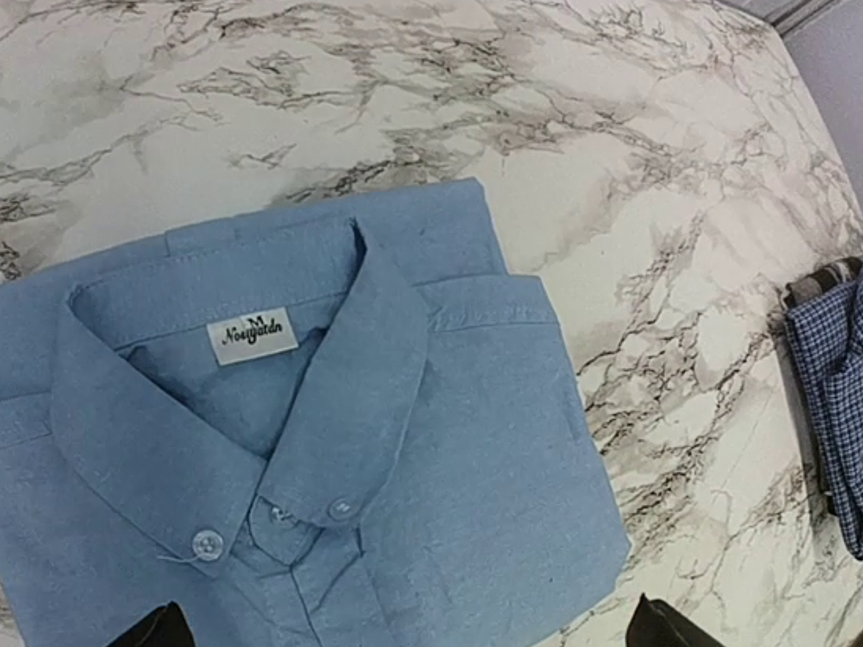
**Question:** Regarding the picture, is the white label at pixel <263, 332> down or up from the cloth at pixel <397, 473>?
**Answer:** Up

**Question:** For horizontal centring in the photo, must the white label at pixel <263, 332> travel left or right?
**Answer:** Right

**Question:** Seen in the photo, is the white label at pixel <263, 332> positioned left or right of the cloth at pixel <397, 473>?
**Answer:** Left

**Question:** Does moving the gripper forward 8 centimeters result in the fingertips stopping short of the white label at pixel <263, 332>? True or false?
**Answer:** True

